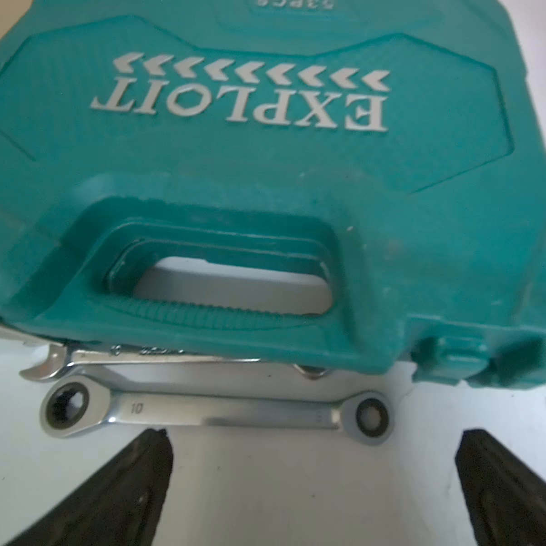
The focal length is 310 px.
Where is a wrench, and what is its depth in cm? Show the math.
Location: (81, 404)
Opposite edges: (41, 405), (391, 414)
Size in pixels = √((391 - 41)² + (414 - 405)²) = 350 px
Actual size ≈ 14.0 cm
Distance = focal length · actual size / size in pixels = 310 · 14.0 / 350 = 12.4 cm
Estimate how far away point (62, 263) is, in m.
0.10
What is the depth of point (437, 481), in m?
0.12
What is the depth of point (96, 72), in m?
0.13
